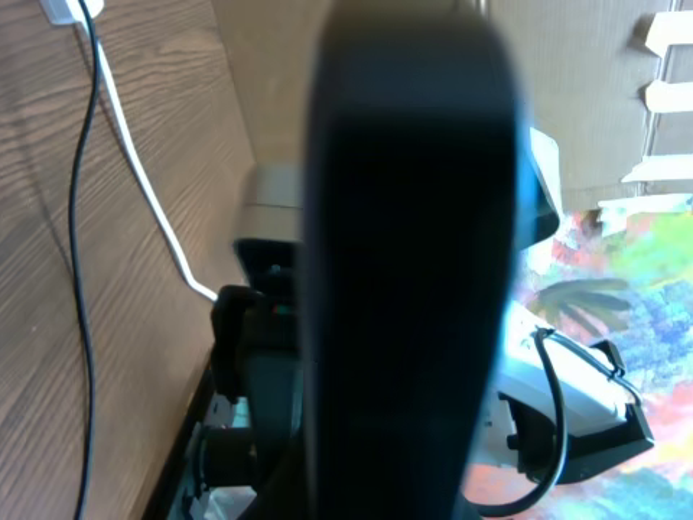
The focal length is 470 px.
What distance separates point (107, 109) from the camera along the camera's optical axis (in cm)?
46.3

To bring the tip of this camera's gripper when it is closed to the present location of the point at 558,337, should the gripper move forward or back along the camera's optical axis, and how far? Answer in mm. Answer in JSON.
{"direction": "forward", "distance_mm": 259}

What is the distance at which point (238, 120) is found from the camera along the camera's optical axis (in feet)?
2.786

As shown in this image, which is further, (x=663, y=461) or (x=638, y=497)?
(x=638, y=497)

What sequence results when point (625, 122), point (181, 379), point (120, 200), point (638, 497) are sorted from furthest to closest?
point (638, 497) → point (625, 122) → point (181, 379) → point (120, 200)

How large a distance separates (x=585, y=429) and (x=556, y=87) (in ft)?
2.054

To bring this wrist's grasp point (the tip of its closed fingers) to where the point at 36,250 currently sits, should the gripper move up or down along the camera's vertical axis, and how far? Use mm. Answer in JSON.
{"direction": "up", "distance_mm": 41}

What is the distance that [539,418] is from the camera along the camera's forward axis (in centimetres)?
41.0

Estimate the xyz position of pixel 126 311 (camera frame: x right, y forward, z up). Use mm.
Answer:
(-216, 460, -50)

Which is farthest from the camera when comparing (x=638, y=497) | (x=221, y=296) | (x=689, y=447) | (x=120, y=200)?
(x=638, y=497)

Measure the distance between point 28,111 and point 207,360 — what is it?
1.189 feet

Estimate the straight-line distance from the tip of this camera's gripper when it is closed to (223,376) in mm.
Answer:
96

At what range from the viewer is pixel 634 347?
1.134 metres

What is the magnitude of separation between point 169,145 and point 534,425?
0.512 metres

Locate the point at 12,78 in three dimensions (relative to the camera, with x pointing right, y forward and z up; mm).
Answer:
(-250, 350, 136)

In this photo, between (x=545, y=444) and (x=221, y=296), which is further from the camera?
(x=545, y=444)

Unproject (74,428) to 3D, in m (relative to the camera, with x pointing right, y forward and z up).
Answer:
(-0.218, 0.375, -0.135)

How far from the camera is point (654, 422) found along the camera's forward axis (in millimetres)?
1263

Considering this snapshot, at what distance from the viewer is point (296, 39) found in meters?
0.805

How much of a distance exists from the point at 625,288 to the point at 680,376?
349 millimetres

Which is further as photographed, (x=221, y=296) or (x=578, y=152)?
(x=578, y=152)

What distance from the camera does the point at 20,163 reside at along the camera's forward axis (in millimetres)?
351

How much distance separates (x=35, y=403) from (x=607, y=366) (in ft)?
1.489

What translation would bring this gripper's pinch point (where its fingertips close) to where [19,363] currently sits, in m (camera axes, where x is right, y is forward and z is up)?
(-0.231, 0.236, -0.039)

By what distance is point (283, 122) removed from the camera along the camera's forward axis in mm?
889

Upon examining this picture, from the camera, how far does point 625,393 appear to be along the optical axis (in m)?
0.393

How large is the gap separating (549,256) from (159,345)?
810 millimetres
